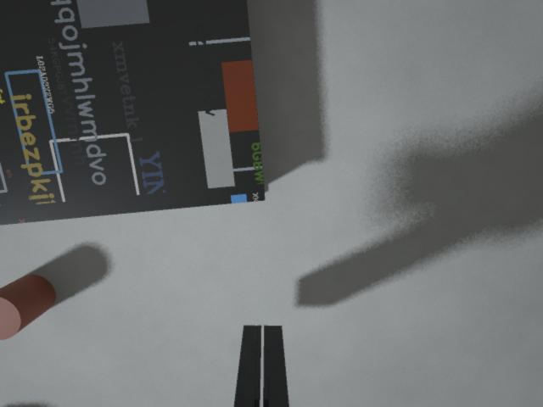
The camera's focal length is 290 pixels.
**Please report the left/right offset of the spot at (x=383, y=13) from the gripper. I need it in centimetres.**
4.0 cm to the right

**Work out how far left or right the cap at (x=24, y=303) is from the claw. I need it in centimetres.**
7.8 cm to the left

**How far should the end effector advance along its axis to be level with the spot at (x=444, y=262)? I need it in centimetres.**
1.5 cm

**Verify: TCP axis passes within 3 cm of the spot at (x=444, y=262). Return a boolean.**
false

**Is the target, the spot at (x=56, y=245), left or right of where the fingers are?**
left

